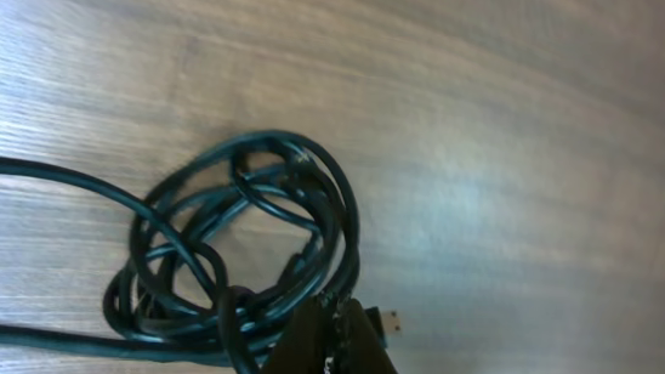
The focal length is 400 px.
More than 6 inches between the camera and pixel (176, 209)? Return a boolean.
true

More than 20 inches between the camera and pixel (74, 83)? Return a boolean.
false

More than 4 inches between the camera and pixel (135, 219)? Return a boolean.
true

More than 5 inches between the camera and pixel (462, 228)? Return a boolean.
true

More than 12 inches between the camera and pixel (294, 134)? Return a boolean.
false

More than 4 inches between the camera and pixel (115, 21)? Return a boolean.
true

